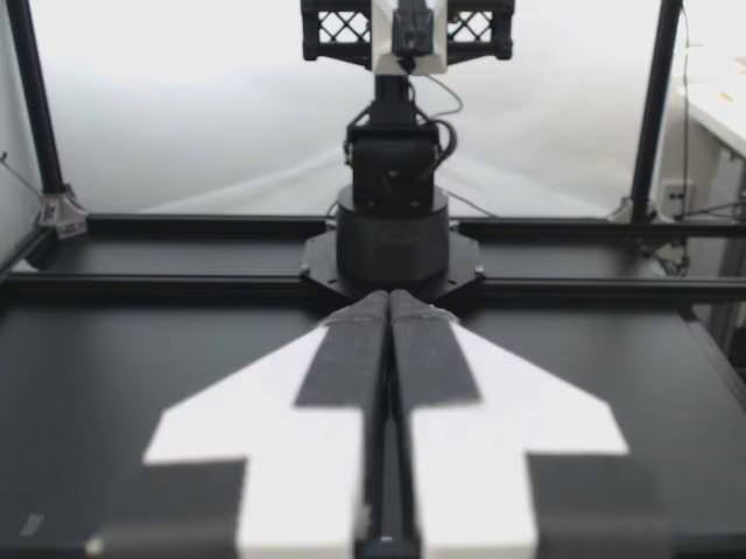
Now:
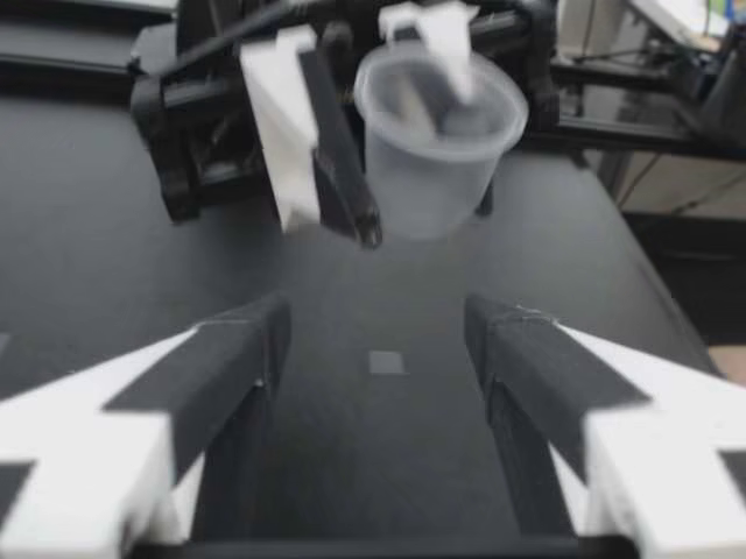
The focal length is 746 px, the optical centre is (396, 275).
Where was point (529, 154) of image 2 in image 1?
[640, 311]
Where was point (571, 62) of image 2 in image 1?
[672, 219]
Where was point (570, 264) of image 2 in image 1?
[689, 420]
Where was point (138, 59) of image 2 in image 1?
[308, 270]
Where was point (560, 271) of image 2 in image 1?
[680, 428]
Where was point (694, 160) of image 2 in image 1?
out of view
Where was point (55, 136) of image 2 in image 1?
[249, 337]
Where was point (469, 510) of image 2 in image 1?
out of view
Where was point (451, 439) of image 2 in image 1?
out of view
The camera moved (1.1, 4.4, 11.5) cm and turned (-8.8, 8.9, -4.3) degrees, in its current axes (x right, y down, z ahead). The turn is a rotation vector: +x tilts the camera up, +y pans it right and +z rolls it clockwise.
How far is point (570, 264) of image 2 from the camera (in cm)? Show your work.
Same point in image 1: (689, 420)
Lens distortion: small
Without the rotation = (689, 420) rotated by (8.8, -8.9, 4.3) degrees = (551, 316)
Shift in y = 316 − 264 = 52 px
Pixels from centre = 316 − 275 = 41 px
Depth = (focal length × move down − pixels from centre × move ahead) / shift = (746 × 4.4 − 41 × 11.5) / 52 = (3282.4 − 471.5) / 52 = 2810.9 / 52 = 54.1 cm
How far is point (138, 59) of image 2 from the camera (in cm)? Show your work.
Same point in image 1: (308, 270)
Lens distortion: small
Without the rotation = (308, 270) rotated by (8.8, -8.9, 4.3) degrees = (190, 141)
Shift in y = 141 − 59 = 82 px
Pixels from centre = 141 − 275 = -134 px
Depth = (focal length × move down − pixels from centre × move ahead) / shift = (746 × 4.4 − (-134) × 11.5) / 82 = (3282.4 − (-1541)) / 82 = 4823.4 / 82 = 58.8 cm
